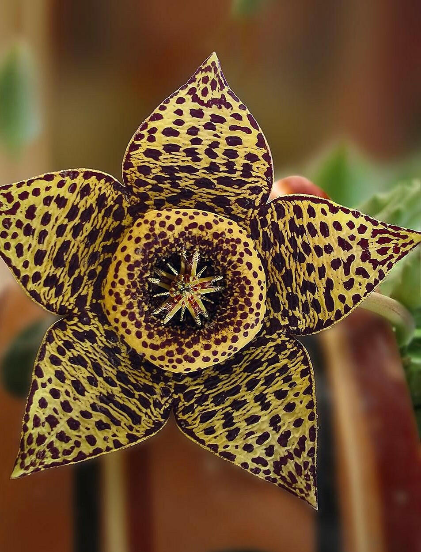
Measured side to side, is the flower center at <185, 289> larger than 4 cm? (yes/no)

No

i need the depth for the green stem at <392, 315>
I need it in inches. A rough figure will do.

About 6 in

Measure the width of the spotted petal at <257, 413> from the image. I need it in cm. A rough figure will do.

About 2 cm

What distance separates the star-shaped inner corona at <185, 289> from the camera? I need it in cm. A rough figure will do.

About 13 cm

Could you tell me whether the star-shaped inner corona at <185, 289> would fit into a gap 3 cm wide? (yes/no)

Yes

